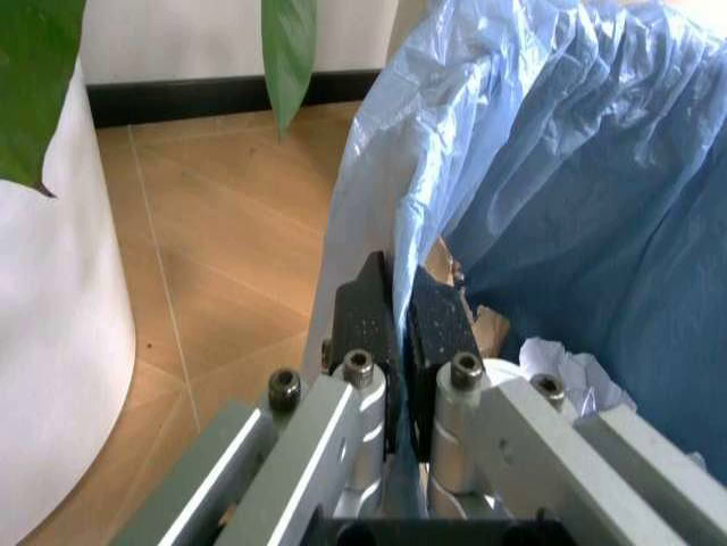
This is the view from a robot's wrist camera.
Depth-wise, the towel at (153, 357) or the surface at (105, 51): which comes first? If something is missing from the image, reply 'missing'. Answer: missing
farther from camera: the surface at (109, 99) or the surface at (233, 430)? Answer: surface at (109, 99)
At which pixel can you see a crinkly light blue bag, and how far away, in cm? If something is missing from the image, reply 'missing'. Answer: (545, 171), 19 cm
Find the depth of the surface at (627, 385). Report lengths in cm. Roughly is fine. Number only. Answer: 23
